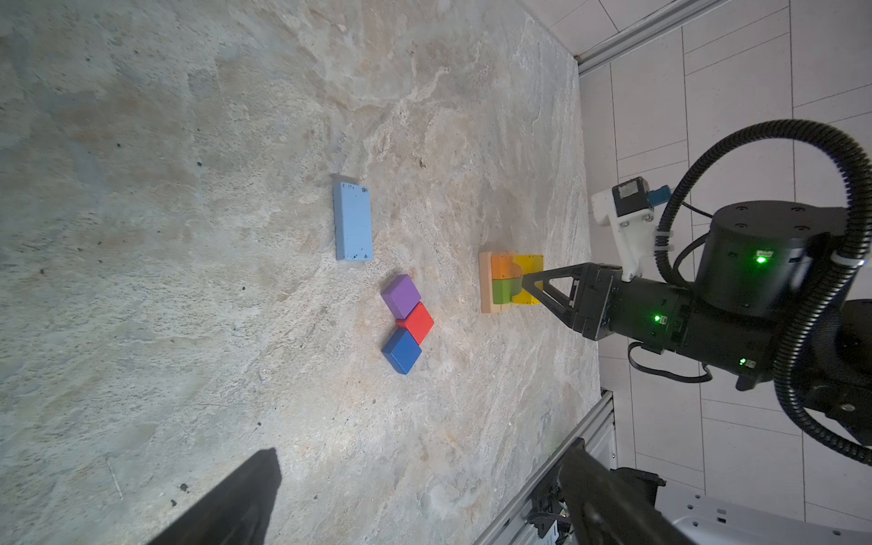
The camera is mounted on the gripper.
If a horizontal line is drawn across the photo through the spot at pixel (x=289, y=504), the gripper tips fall above it.
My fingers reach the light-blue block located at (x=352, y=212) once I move 5.5 cm to the left, 2.6 cm up and 20.0 cm forward.
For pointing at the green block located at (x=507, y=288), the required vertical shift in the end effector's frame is down.
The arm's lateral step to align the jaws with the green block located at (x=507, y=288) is 11.6 cm to the right.
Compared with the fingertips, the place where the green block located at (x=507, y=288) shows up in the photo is higher.
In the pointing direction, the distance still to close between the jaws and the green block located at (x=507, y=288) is 28.9 cm.
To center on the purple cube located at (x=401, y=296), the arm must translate left.
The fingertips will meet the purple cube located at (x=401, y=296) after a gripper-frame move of 1.5 cm to the left, 4.9 cm down and 19.9 cm forward.
